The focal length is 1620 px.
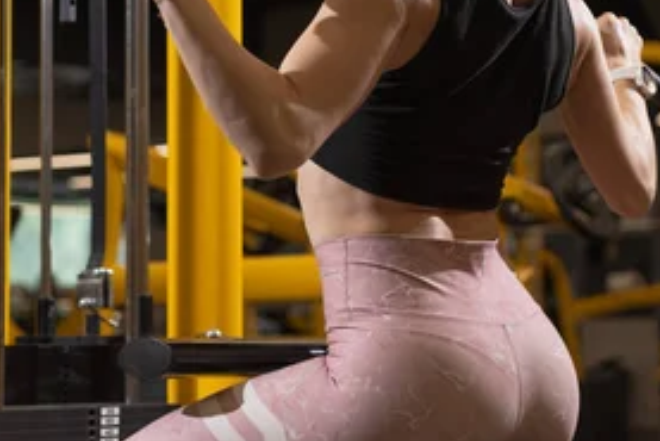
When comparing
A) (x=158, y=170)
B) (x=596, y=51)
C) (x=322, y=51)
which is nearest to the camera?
(x=322, y=51)

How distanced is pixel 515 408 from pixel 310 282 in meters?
2.32

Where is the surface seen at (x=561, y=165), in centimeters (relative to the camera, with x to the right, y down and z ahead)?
(93, -22, 659)

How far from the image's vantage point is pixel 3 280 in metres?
2.45

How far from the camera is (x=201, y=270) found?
8.86 feet

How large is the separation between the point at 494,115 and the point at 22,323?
6053 millimetres

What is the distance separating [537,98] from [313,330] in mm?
6788

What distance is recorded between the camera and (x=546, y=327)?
71.0 inches

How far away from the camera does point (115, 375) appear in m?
2.59

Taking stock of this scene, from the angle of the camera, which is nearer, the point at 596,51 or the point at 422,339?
the point at 422,339

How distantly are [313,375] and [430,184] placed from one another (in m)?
0.24

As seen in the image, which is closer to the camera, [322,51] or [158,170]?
[322,51]

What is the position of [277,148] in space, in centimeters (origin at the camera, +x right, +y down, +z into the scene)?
(-5, -7, 157)

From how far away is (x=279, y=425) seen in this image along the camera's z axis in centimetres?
165

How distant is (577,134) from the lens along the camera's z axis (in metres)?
2.02

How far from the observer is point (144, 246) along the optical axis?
2627 millimetres

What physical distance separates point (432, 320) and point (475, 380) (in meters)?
0.07

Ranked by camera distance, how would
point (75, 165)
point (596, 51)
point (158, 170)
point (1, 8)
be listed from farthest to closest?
point (75, 165), point (158, 170), point (1, 8), point (596, 51)

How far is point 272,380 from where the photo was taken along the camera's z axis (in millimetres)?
1704

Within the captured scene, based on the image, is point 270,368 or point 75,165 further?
point 75,165

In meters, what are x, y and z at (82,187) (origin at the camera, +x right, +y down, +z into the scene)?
(-1.36, -0.18, 8.86)

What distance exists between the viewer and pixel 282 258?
4.09m

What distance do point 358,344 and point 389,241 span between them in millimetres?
119
